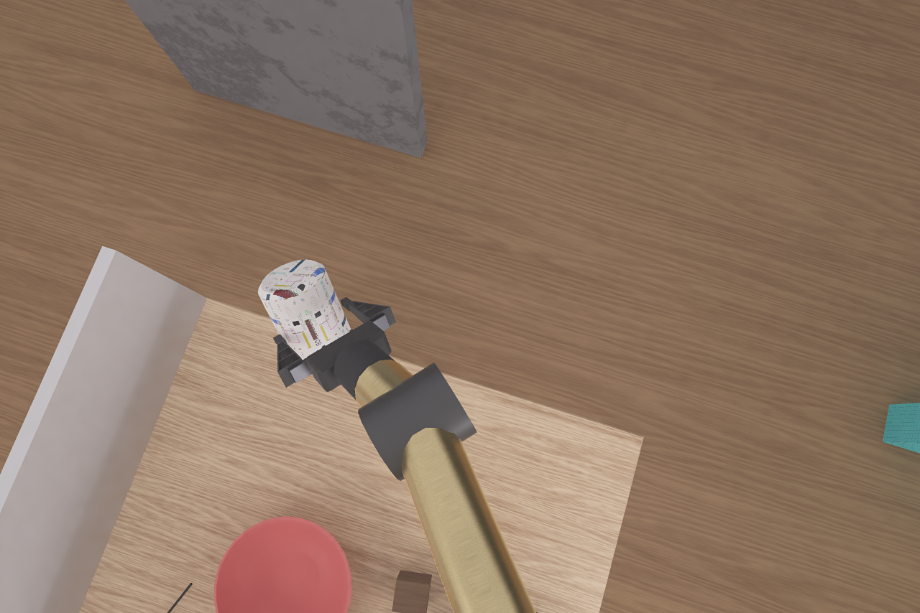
The estimated depth of the block @ [412, 592] from the camera is 0.85 m.
From the block @ [412, 592] to the point at [801, 525] it is 1.45 m.
The range from the camera to the jar @ [303, 306] is 0.70 m.
The image puts the bowl @ [283, 571] at a depth of 0.90 m.
Between the point at [340, 286] and the bowl @ [283, 571], the distance is 1.14 m.
Between the point at [801, 525] and the point at [528, 611], the nearer to the camera turns out to be the point at [528, 611].
Between the point at [362, 431] and the point at [340, 286], the object deeper in the scene is the point at [340, 286].
